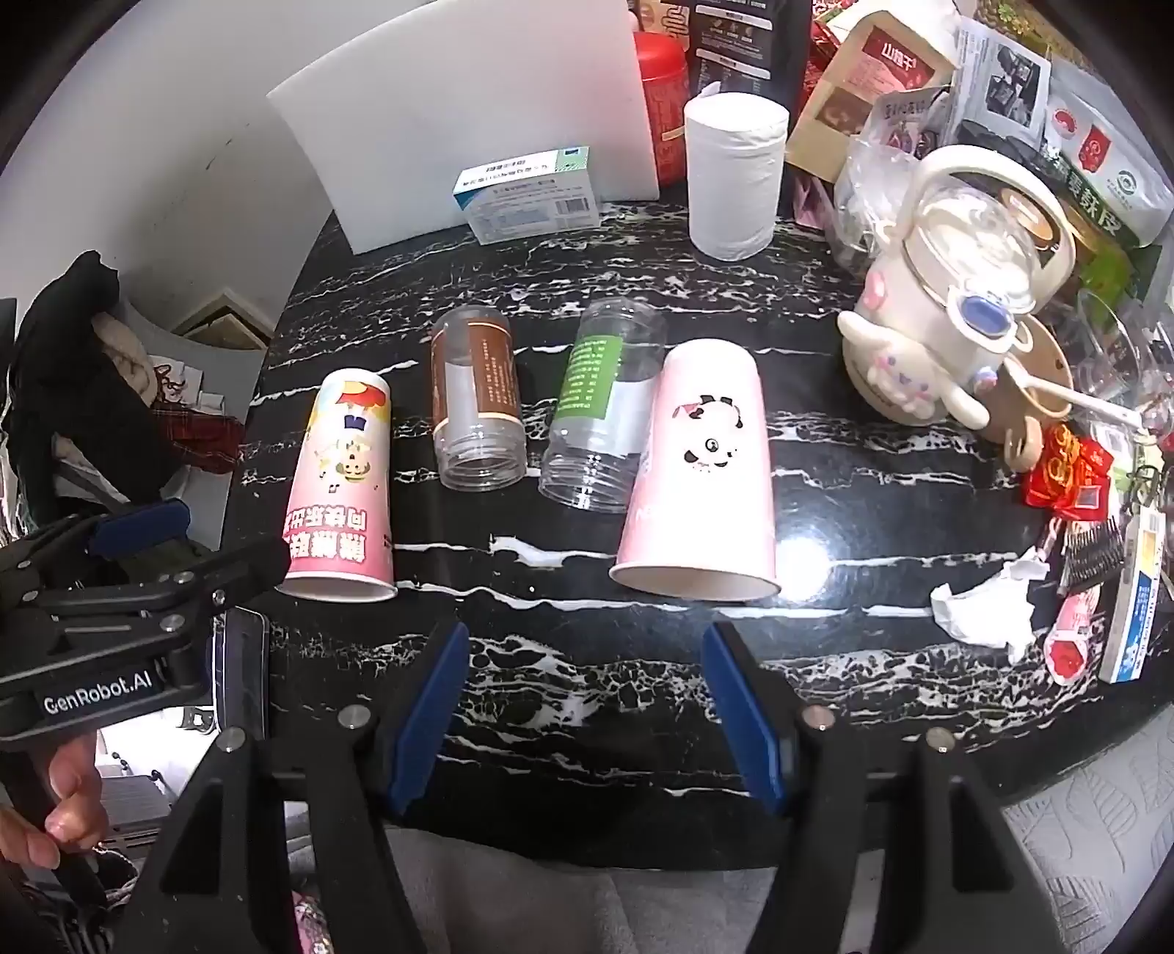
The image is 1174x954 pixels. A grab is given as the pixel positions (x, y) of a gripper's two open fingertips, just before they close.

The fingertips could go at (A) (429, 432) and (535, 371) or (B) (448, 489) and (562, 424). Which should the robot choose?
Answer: A

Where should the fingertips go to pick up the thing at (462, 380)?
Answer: [[426, 399], [541, 381]]

